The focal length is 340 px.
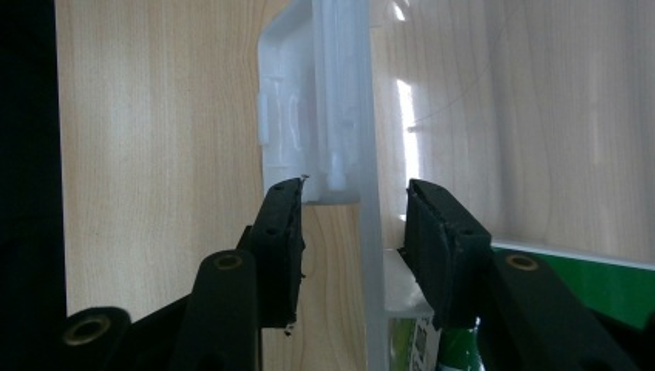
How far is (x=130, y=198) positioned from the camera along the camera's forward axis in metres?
0.181

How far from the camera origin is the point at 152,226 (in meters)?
0.180

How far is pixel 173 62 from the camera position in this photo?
183 mm

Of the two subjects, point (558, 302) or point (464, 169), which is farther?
point (464, 169)

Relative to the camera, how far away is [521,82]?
0.584 ft

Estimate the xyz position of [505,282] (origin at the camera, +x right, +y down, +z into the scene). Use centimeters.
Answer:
(3.3, 1.8, 6.3)

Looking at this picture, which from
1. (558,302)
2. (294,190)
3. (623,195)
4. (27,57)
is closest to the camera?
(558,302)

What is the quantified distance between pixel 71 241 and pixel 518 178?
0.242 m

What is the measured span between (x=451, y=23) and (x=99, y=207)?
21.5cm

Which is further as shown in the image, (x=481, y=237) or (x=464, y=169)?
(x=464, y=169)

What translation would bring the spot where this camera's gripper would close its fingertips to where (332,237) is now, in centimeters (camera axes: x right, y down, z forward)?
(-0.6, 2.1, 6.6)

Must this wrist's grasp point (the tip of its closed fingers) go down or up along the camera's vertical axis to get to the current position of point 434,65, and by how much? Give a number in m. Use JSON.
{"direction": "up", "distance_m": 0.071}

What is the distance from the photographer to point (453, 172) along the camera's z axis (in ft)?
0.581

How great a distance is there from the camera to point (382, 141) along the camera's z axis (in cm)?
17.9

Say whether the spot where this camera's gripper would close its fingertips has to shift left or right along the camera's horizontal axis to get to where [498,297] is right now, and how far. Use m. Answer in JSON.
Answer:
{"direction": "right", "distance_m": 0.023}

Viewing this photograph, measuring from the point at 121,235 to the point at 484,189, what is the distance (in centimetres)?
19.6

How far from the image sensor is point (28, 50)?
20.4cm

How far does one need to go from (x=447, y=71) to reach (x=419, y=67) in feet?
0.049

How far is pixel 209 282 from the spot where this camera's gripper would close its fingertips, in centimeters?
5.9

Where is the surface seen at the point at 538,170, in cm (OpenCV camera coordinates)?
(11.1, -0.8, 17.6)

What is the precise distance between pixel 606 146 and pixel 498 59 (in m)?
0.073

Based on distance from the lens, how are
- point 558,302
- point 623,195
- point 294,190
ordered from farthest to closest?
1. point 623,195
2. point 294,190
3. point 558,302

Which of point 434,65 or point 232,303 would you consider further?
point 434,65

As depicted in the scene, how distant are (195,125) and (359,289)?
0.124 m

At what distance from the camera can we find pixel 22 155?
0.208 metres

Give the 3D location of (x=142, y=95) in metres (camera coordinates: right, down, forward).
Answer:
(-0.101, -0.049, 0.183)

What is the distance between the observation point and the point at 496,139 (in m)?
0.177
